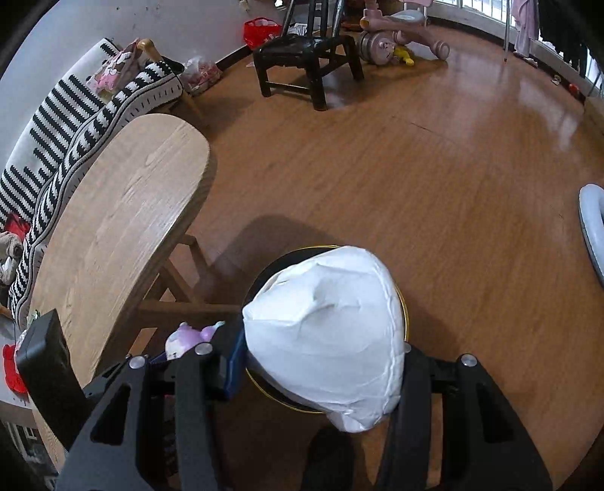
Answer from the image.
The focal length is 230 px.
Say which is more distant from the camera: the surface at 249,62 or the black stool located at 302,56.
Of the surface at 249,62 and the black stool located at 302,56, the more distant from the viewpoint is the surface at 249,62.
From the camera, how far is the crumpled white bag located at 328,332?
Along the camera's viewing axis, the crumpled white bag located at 328,332 is 7 cm out.
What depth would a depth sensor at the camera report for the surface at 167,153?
From where the picture was taken, the surface at 167,153 is about 24 cm away.
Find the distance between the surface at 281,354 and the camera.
The image puts the surface at 281,354 at a depth of 7 cm.
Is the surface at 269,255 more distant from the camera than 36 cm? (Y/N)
Y.
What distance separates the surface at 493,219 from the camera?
The depth of the surface at 493,219 is 52 cm.
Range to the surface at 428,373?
Measured from the camera, the surface at 428,373 is 6 cm away.
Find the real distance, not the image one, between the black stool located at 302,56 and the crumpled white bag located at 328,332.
From the black stool located at 302,56 to the crumpled white bag located at 328,332 it is 99 cm.
